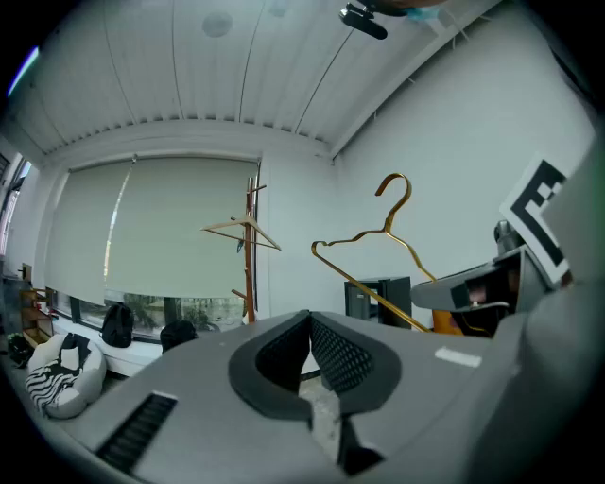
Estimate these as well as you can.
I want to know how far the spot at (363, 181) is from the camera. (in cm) 147.1 cm
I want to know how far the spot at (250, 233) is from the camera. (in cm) 73.3 cm
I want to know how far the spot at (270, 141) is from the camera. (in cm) 151.3 cm
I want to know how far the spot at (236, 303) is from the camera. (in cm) 134.1 cm
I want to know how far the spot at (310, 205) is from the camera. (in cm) 157.4 cm
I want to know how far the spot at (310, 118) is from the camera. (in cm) 141.4 cm
